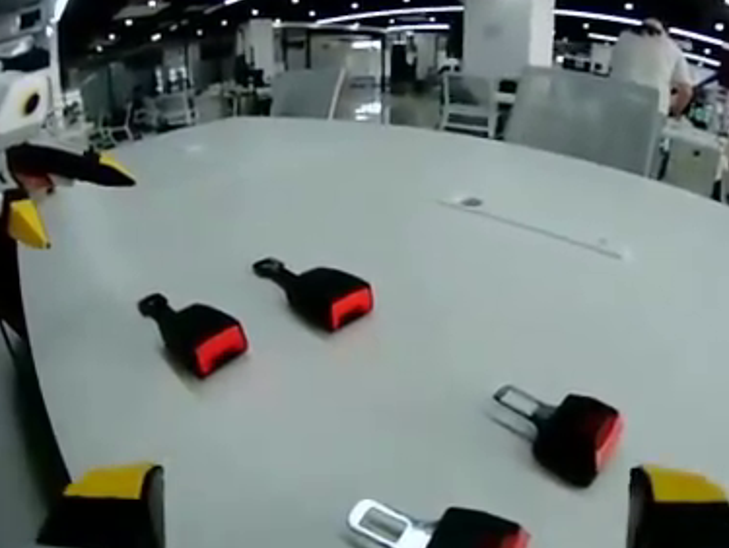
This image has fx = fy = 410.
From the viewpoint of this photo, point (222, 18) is 573.8 centimetres away.
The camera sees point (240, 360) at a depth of 30.6 centimetres.
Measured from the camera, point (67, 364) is 29.2 centimetres away.
